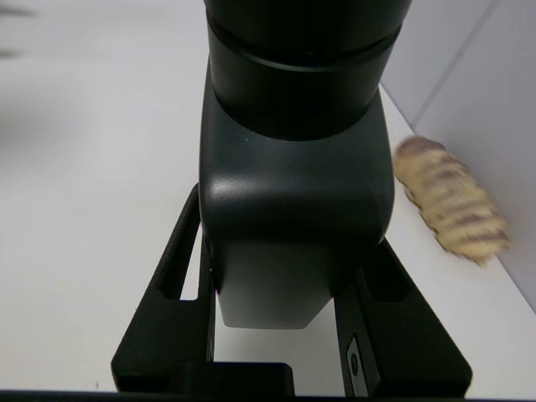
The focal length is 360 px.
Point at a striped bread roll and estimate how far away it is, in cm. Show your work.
Location: (453, 201)
Edges: (404, 139), (493, 257)
Apparent span = √((493 - 404)² + (257 - 139)²) = 148 px
Actual span ≈ 16.2 cm
Distance from the camera = focal length × actual span / apparent span = 360 × 16.2 / 148 = 39.4 cm
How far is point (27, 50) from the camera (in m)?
0.481
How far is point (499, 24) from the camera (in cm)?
37.4
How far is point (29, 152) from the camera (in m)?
0.375
